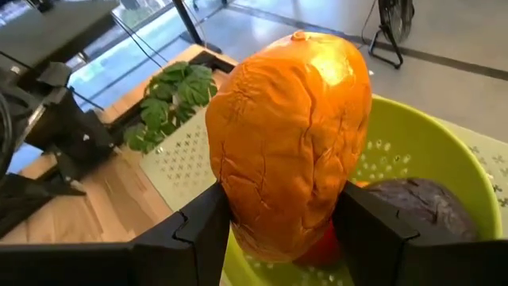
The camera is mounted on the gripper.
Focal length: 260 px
Query: What's the overall length of the orange oval fruit?
Result: 8.4 cm
Query: Give me the direct distance from the green bowl at (x=432, y=147) to the orange oval fruit at (x=290, y=151).
Result: 12.6 cm
Query: How far does the camera sit from the green bowl?
Result: 15.5 cm
Query: Quick check: the orange oval fruit wider than 8 cm? (yes/no)
Result: no
Query: How far does the camera sit from the orange oval fruit?
Result: 7.5 cm
